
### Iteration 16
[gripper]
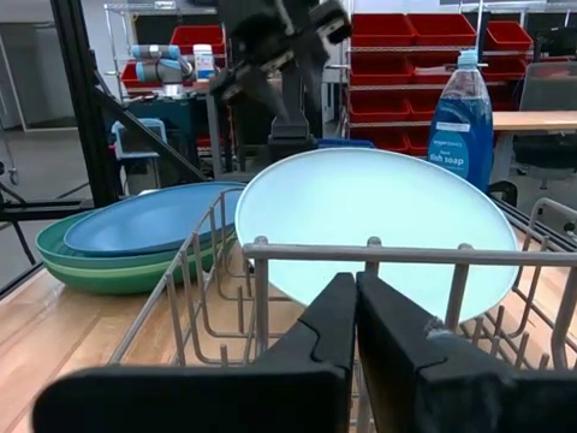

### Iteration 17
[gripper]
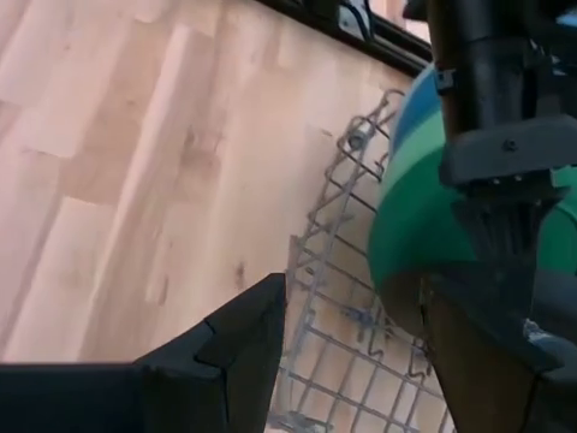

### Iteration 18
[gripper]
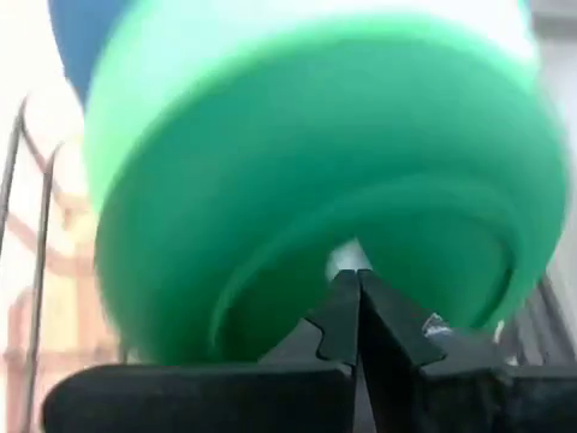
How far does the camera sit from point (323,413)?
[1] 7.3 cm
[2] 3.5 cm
2

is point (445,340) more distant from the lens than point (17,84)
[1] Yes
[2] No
2

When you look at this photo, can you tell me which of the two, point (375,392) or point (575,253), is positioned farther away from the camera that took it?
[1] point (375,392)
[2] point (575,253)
2

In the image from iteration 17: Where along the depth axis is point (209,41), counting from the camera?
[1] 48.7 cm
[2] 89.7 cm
1

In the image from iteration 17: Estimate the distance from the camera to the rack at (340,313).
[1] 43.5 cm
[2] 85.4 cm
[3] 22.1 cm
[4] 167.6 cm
1

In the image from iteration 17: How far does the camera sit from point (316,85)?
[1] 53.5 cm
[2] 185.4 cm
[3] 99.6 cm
1

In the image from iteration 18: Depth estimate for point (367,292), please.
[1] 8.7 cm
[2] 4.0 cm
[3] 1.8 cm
1

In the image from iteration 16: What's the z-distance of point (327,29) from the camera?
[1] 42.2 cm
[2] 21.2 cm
1

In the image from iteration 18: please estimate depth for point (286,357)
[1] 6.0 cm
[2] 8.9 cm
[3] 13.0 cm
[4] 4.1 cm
1

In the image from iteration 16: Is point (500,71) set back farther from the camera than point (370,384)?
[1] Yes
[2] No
1

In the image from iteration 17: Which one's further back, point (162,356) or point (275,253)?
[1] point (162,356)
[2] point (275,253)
2

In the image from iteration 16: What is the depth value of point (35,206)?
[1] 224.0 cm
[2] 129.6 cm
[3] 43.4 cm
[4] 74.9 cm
4

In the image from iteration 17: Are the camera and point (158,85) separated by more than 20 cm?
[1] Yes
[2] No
1

